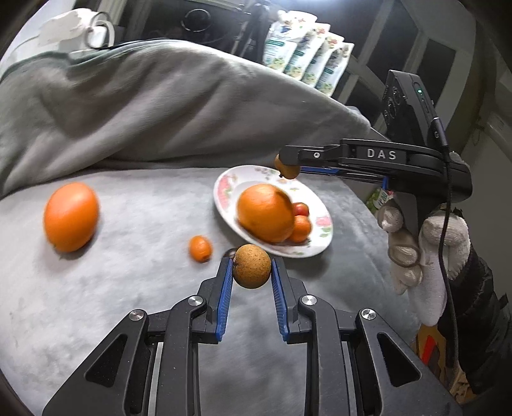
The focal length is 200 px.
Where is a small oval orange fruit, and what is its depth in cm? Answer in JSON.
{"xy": [200, 249], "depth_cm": 19.4}
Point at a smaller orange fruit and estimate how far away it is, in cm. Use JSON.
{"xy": [301, 228], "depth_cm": 24.4}
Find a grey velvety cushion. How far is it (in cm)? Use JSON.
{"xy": [111, 287], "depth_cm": 14.0}
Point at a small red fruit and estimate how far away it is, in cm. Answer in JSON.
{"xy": [301, 209], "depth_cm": 28.6}
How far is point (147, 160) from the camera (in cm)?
28.1
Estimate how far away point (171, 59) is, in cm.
18.7
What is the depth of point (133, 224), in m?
0.198
